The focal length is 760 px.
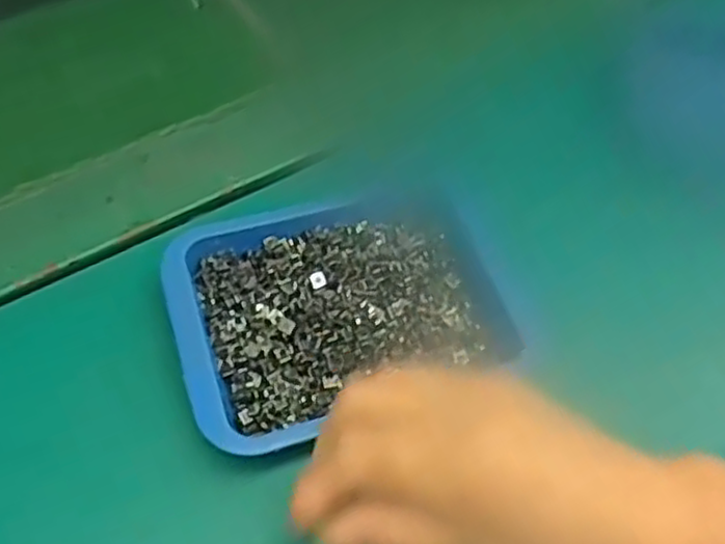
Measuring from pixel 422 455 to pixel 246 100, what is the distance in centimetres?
27.9

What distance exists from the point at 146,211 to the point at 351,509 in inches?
8.11

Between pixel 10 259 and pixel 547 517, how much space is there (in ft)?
0.912

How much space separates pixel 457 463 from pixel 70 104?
324mm

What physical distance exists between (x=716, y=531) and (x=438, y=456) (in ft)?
0.283

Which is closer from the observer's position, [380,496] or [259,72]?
[380,496]

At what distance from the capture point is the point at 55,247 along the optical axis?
37.3 centimetres

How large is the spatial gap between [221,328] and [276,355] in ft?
0.093

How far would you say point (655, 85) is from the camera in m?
0.552

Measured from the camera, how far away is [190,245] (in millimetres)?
360

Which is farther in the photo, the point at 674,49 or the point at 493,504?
the point at 674,49

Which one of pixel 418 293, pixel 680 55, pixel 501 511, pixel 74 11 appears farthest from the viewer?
pixel 680 55

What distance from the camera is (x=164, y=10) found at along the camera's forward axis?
0.484 m

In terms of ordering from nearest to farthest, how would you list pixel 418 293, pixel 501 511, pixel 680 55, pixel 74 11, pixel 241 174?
pixel 501 511
pixel 418 293
pixel 241 174
pixel 74 11
pixel 680 55

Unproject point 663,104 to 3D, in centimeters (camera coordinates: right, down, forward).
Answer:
(21.8, -12.2, 54.9)

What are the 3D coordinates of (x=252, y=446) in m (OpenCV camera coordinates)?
(-0.044, 0.071, 0.306)

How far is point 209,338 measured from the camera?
0.341 meters

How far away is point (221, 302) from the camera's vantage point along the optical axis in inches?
13.79

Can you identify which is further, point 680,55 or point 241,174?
point 680,55

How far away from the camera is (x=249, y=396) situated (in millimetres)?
331

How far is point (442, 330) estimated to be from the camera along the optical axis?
35.7 centimetres

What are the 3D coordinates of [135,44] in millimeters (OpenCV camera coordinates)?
(-138, -139, 461)

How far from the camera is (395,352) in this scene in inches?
13.52
